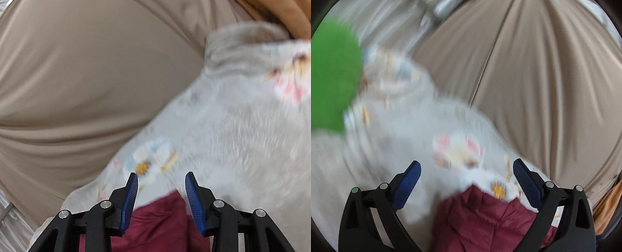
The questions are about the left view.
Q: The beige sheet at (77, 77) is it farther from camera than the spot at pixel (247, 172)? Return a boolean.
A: true
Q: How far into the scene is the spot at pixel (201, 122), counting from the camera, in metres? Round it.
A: about 0.34 metres
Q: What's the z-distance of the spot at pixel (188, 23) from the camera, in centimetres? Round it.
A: about 40 centimetres
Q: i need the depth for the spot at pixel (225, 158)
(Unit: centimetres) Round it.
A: about 22 centimetres
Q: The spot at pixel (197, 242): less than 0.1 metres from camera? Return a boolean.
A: false
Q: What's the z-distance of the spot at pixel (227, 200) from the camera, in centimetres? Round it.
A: about 16 centimetres
